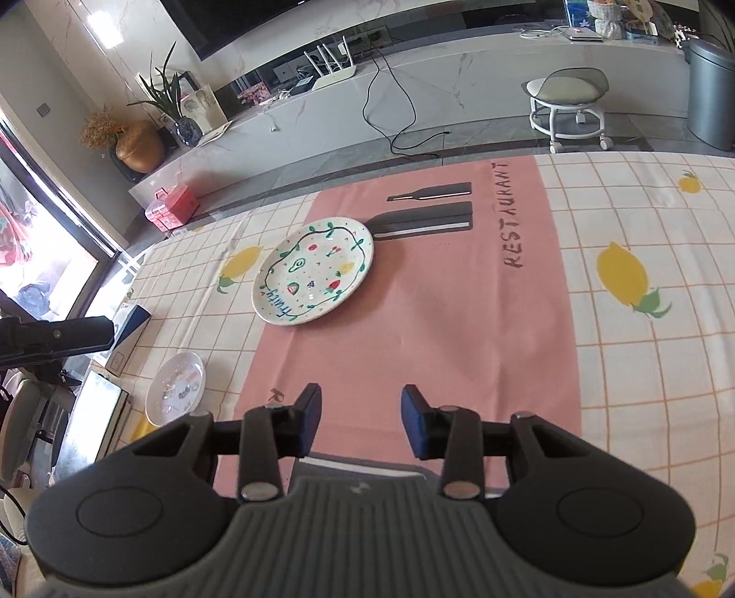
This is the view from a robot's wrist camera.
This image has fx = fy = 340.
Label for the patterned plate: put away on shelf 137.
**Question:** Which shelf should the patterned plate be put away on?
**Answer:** The patterned plate should go on shelf 137.

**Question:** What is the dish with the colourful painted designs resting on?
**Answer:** a pink and checked tablecloth with lemons

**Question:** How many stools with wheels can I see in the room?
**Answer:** There is one stool with wheels.

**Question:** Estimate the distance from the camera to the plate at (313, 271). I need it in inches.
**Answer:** About 13.8 inches from the camera.

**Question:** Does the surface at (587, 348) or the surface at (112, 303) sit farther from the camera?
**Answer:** The surface at (112, 303) is further.

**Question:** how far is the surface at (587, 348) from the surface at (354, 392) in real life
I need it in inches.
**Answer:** Around 7.0 inches.

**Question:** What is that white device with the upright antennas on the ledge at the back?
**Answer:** a Wi-Fi router

